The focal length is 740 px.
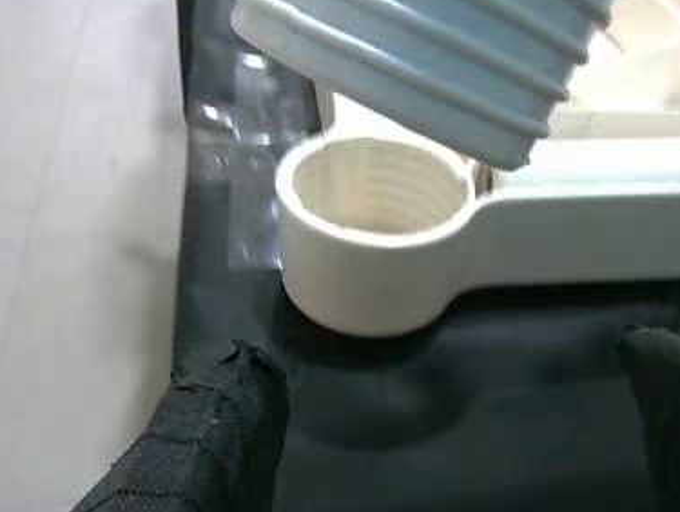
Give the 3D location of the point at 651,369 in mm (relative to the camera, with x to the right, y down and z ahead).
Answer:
(41, 15, 93)

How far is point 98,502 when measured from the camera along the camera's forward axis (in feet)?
0.225

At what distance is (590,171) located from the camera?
22.4 cm

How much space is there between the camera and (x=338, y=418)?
19.2cm

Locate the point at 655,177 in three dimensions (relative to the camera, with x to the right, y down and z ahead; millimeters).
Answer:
(98, -25, 224)

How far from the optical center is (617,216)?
216 mm

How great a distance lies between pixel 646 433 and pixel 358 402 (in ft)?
0.355

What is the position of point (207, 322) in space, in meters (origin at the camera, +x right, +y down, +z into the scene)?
(-0.037, 0.019, 0.216)

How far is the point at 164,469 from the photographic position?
0.232 feet

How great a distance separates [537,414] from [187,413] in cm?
14.0

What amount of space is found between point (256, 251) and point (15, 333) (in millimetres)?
874

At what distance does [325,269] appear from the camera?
0.659ft

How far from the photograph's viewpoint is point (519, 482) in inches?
7.13

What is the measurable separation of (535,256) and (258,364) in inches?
5.60

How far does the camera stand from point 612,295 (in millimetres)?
234

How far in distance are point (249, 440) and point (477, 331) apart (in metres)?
0.145

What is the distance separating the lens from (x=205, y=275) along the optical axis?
0.758ft
